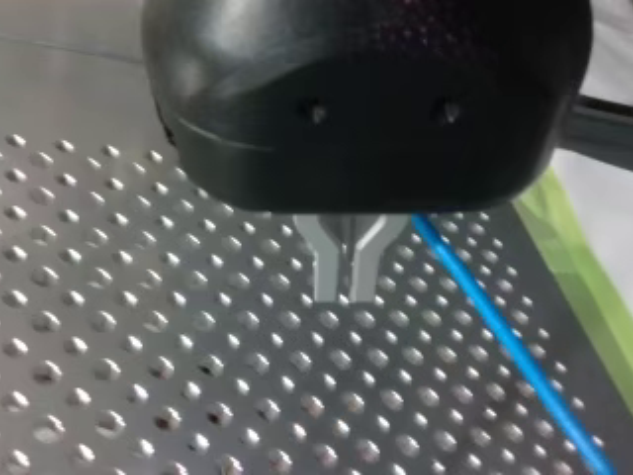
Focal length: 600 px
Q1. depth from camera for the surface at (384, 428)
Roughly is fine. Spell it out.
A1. twenty-five centimetres

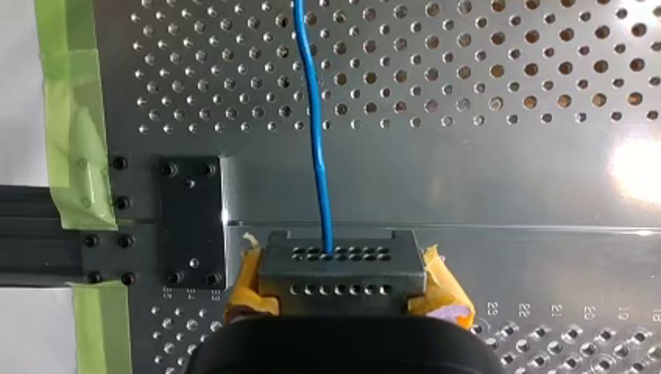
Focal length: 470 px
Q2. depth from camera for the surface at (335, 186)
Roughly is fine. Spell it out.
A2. thirty-three centimetres

